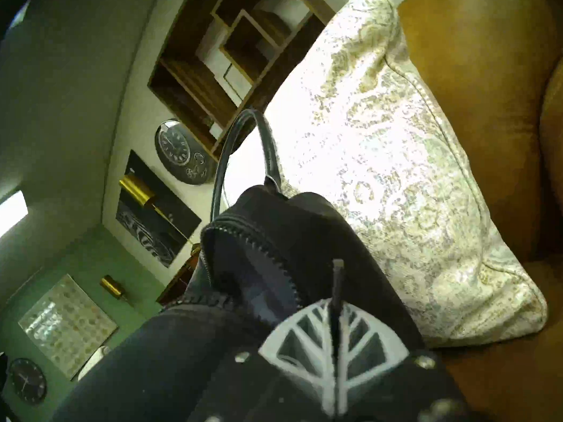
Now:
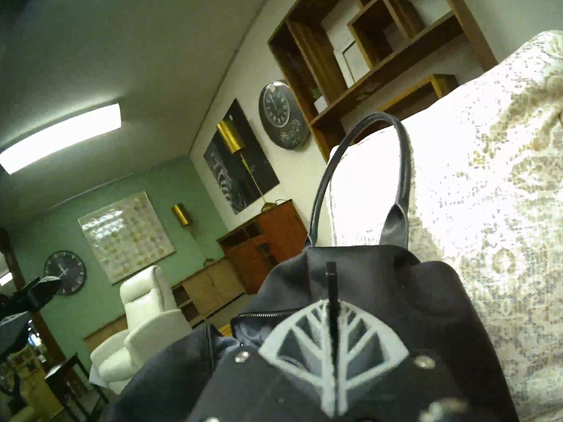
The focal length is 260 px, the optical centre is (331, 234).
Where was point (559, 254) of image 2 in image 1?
[409, 170]
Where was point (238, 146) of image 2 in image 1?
[147, 197]
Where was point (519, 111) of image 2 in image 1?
[343, 67]
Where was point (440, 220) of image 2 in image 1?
[303, 178]
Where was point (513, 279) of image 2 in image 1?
[376, 204]
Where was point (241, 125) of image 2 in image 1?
[144, 174]
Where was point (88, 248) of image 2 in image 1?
[37, 349]
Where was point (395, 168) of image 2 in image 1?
[262, 151]
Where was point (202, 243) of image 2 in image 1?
[143, 309]
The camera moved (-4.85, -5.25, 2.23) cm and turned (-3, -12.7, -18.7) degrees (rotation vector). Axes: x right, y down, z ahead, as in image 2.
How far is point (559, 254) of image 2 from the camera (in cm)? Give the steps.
In image 1: (409, 170)
Lens distortion: too large to triangulate
Depth by eye ~ 18.8 cm
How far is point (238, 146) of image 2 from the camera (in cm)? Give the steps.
In image 1: (147, 197)
Lens distortion: too large to triangulate
Depth by eye ~ 270.4 cm
